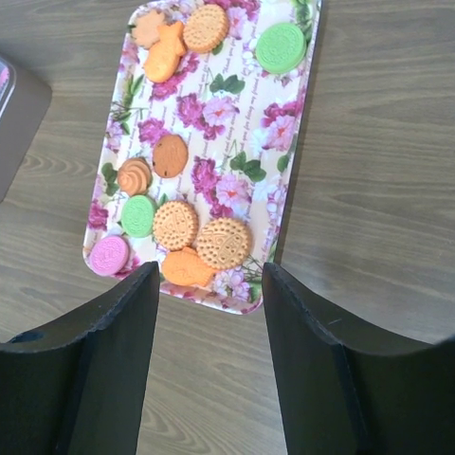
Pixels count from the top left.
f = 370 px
Picture a shutter sliding up over the image from the bottom. Which gets covered first: the green cookie at pixel (282, 43) or the pink cookie at pixel (109, 253)?
A) the green cookie B) the pink cookie
B)

If the photo were cut along a vertical line running between the green cookie at pixel (282, 43) and the pink cookie at pixel (109, 253), which piece would hold the pink cookie at pixel (109, 253), the left or right one?
A) right B) left
B)

To approach the pink cookie at pixel (109, 253) from its side facing away from the gripper, should you come in from the right or left, in the camera's view?
A) left B) right
A)

